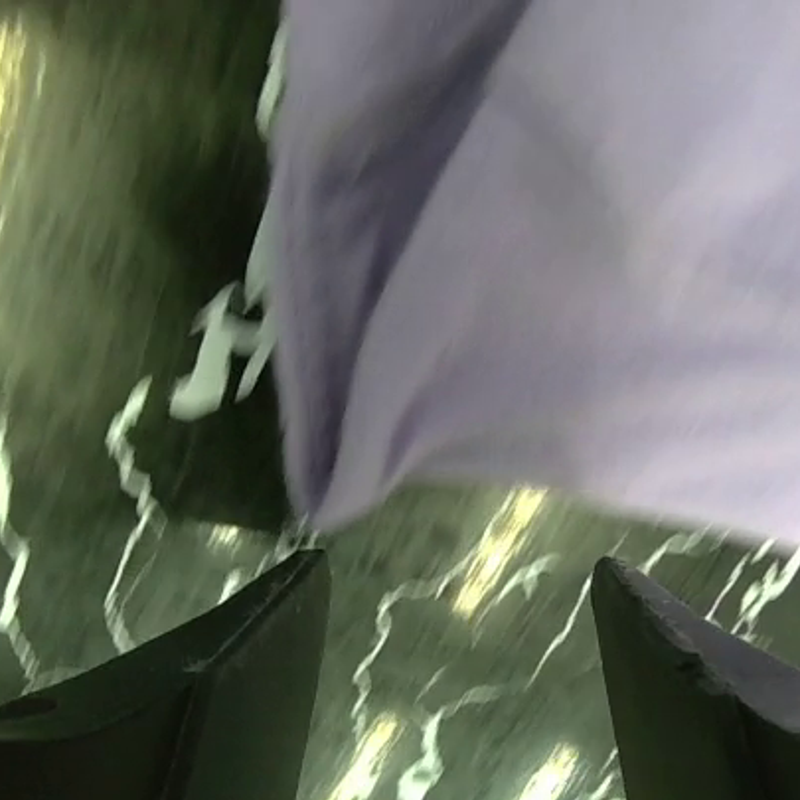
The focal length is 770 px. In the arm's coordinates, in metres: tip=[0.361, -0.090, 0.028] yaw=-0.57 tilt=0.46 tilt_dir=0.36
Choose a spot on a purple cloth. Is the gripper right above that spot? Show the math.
Purple cloth: pixel (741, 265)
Spot straight below the gripper: (438, 532)
Offset right in the picture ≈ 0.058 m
Offset up in the picture ≈ 0.055 m
Picture right, in the arm's axes = (cos(yaw), sin(yaw)) = (cos(-0.57), sin(-0.57)) = (0.842, -0.540)
Picture up, in the arm's axes = (-sin(yaw), cos(yaw)) = (0.540, 0.842)
Move = offset right * picture right + offset up * picture up = 0.058 * (0.842, -0.540) + 0.055 * (0.540, 0.842) = (0.079, 0.015) m
New position = tip + move = (0.361, -0.090) + (0.079, 0.015) = (0.440, -0.075) m
Length of the move = sqrt(0.079^2 + 0.015^2) = 0.080 m
Lined up (within 0.02 m)? 0.080 >= 0.02, so no
